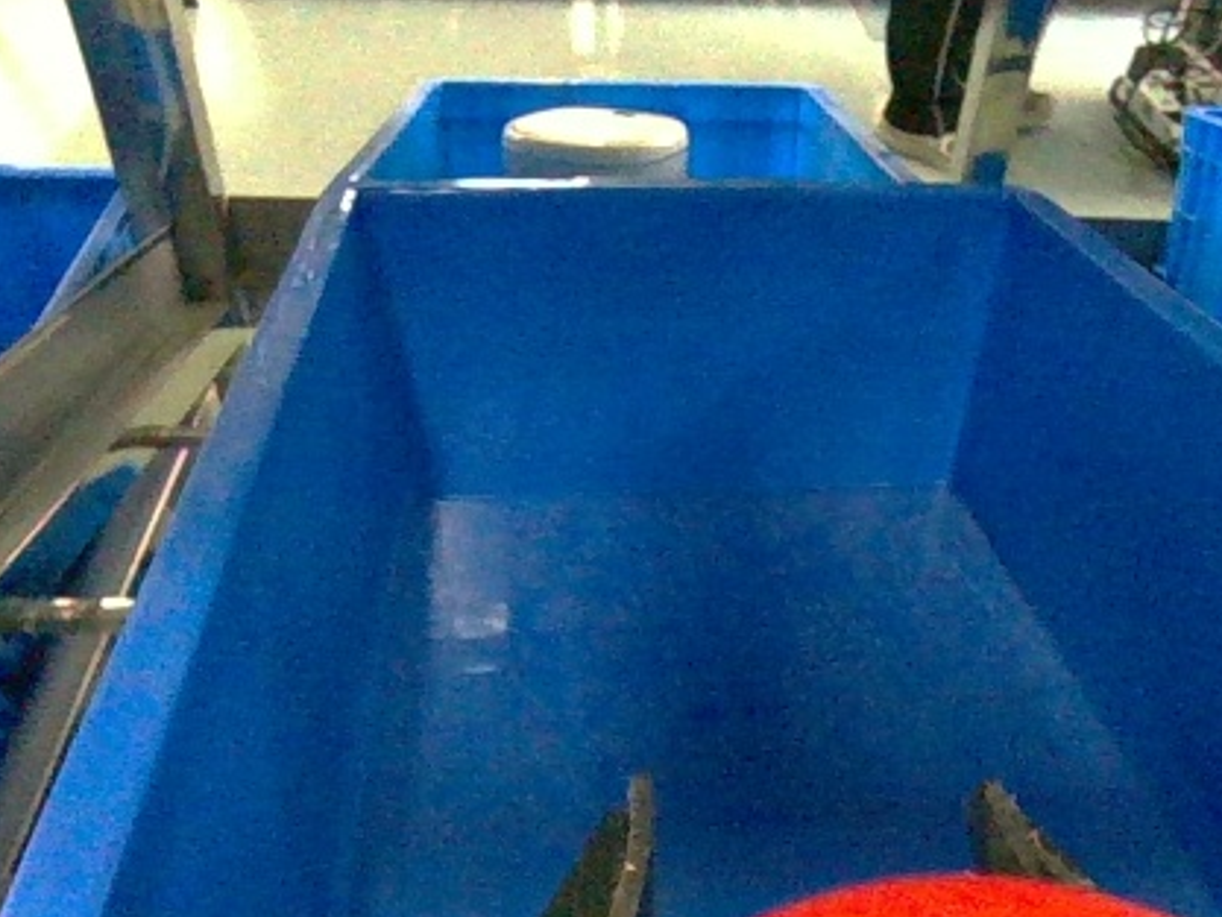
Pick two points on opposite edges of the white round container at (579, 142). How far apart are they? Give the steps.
True span ~ 13.7 cm
Opposite edges: (505, 140), (686, 146)
Span in the image = sqrt((686 - 505)**2 + (146 - 140)**2) = 181 px
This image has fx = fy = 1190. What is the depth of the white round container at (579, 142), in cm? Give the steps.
Depth = focal length * true span / span in the image = 1190 * 13.7 / 181 = 90.1 cm
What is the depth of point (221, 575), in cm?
28.6
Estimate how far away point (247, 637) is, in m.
0.305
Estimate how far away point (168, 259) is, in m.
0.967
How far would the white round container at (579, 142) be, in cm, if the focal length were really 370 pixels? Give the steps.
Depth = focal length * true span / span in the image = 370 * 13.7 / 181 = 28.0 cm
